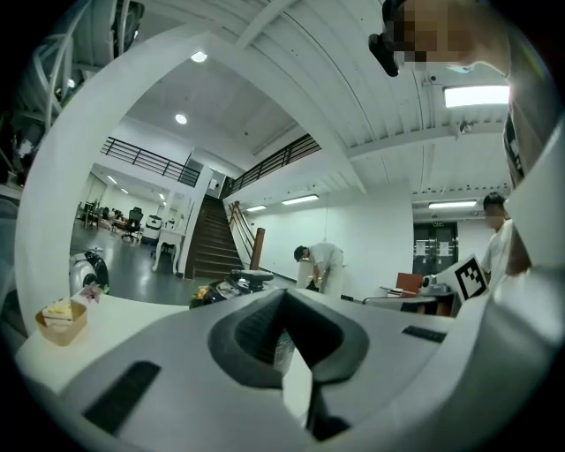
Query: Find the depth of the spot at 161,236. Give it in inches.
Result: Around 72.4 in.
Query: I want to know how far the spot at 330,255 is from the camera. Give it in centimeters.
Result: Around 194.4 cm.
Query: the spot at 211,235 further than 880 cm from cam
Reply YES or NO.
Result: NO.
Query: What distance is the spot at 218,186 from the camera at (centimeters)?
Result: Around 736.4 cm.
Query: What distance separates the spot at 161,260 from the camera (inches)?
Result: Around 93.5 in.
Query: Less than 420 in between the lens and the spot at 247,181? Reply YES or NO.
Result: YES.
